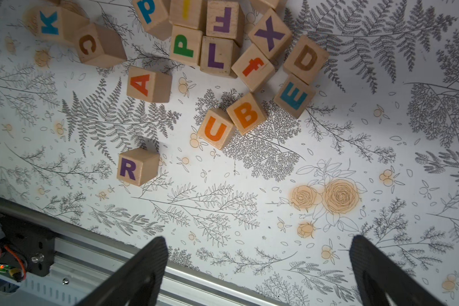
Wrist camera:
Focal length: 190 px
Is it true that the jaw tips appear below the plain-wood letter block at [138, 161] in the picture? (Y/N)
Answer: Y
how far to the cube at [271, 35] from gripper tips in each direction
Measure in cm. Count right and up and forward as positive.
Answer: 1.2, 9.0, 12.6
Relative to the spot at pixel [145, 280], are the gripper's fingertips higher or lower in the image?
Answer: higher
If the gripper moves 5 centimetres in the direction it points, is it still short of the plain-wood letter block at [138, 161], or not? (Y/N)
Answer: Y
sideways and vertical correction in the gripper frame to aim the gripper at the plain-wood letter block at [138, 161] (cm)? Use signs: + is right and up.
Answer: -12.9, -2.4
